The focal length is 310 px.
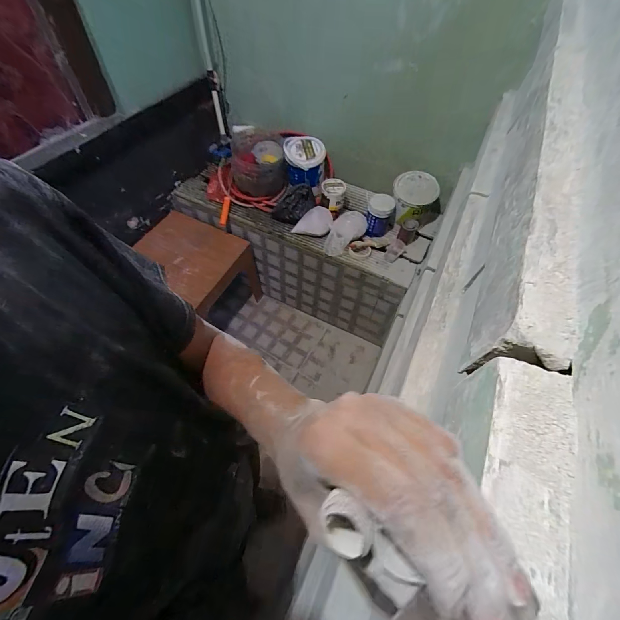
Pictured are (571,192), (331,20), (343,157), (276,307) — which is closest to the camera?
(571,192)

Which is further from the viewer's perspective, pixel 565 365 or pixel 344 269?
pixel 344 269

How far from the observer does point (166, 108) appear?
131.6 cm

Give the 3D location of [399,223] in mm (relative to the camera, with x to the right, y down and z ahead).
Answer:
(387, -371, 1343)

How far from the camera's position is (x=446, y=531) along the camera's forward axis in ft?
0.386

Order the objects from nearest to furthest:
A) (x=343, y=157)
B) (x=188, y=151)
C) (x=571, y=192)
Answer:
(x=571, y=192)
(x=188, y=151)
(x=343, y=157)

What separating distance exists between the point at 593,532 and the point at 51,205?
14.23 inches

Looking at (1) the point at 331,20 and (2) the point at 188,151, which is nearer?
(1) the point at 331,20

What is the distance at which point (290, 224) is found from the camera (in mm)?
1380

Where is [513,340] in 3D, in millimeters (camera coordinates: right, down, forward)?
(140, 21, 214)

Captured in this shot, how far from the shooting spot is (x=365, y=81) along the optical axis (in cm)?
123.0

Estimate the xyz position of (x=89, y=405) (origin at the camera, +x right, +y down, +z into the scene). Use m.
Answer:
(-0.146, 0.063, 0.206)

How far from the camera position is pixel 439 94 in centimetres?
117.4

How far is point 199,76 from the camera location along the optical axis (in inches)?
49.65

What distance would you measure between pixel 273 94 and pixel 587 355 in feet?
5.328

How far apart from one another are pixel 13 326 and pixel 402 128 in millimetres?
1552

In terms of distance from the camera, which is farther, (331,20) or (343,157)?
(343,157)

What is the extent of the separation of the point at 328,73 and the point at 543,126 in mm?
1157

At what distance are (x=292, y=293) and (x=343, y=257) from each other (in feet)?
1.446

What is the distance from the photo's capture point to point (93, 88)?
0.993 metres

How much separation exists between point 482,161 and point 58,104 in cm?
127.8

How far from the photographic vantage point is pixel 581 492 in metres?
0.153

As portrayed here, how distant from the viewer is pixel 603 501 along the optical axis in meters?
0.141
